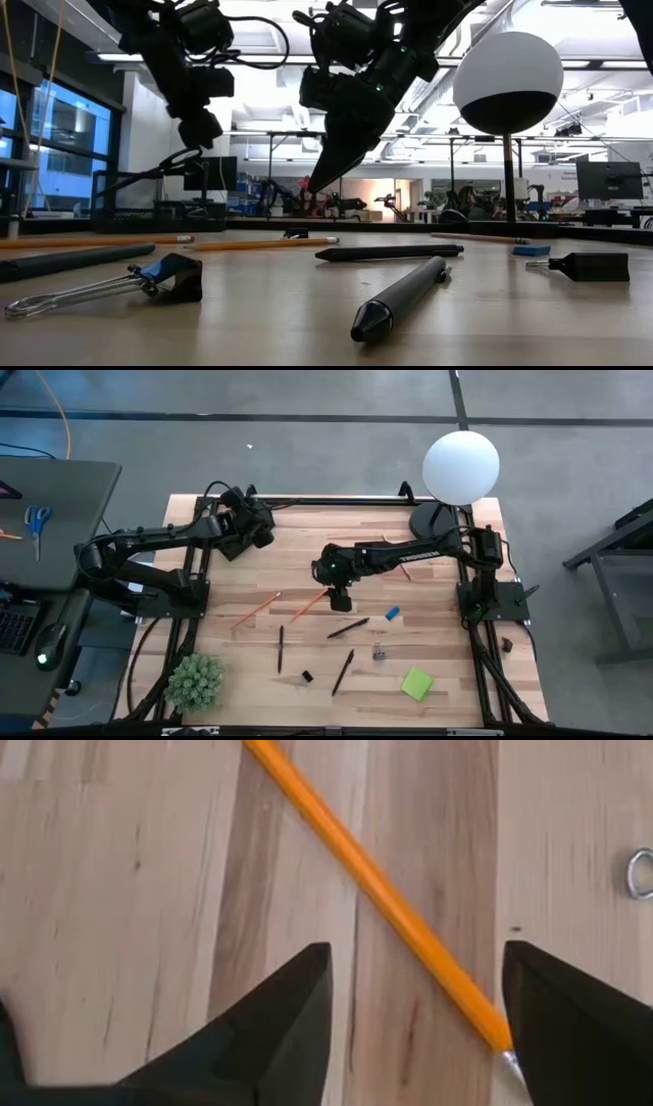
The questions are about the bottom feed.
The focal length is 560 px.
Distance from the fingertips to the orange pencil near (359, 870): 68 millimetres.
